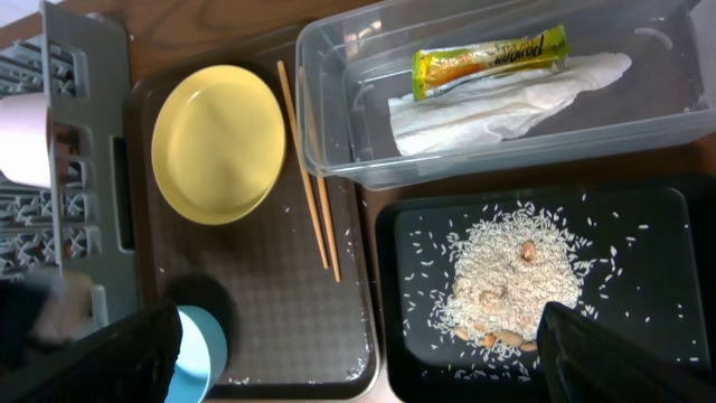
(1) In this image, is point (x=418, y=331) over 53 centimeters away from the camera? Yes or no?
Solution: No
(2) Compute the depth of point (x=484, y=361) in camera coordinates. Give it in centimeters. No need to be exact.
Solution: The camera is separated from point (x=484, y=361) by 34 centimeters.
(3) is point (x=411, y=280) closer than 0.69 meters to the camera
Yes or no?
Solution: Yes
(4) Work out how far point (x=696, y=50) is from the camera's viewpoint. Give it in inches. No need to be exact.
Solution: Point (x=696, y=50) has a depth from the camera of 11 inches.
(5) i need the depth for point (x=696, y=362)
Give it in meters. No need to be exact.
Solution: The camera is separated from point (x=696, y=362) by 0.29 meters.
